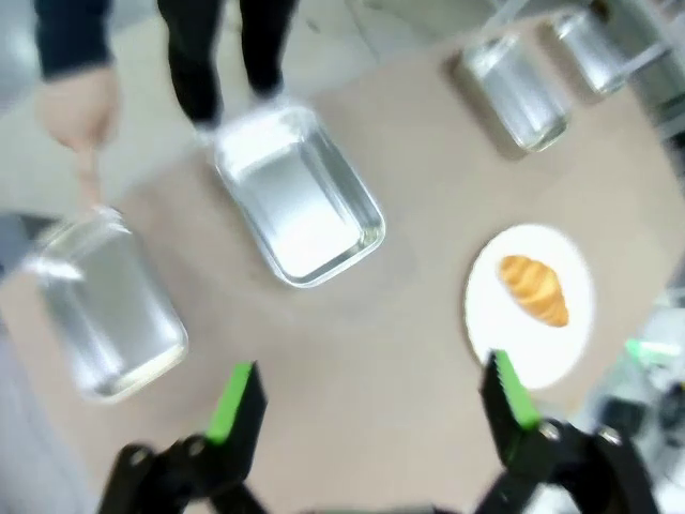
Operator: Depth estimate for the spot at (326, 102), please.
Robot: 18.7 inches
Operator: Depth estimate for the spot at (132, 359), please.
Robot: 15.3 inches
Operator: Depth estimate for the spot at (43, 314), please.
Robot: 14.6 inches
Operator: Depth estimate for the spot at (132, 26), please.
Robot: 51.5 inches
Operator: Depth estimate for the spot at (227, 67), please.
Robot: 54.1 inches
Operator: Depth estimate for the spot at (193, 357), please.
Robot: 16.0 inches
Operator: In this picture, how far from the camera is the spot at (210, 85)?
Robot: 40.9 inches
